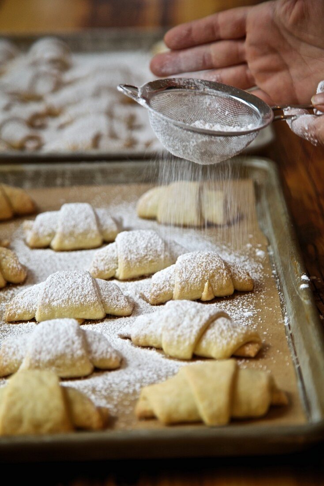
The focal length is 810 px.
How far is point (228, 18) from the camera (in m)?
0.568
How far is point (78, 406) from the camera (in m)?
0.393
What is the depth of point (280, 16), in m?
0.536
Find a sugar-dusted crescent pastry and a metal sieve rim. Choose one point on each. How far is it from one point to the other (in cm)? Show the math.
Sugar-dusted crescent pastry: pixel (211, 394), depth ≈ 38.9 cm
Metal sieve rim: pixel (197, 85), depth ≈ 51.4 cm
Offset in the image plane ≈ 17.3 cm
Depth offset = 51.4 − 38.9 = 12.5 cm
Distance = √(offset in the image plane² + depth offset²) = √(17.3² + 12.5²) = 21.3 cm
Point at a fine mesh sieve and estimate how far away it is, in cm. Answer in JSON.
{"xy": [202, 108], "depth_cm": 52.0}
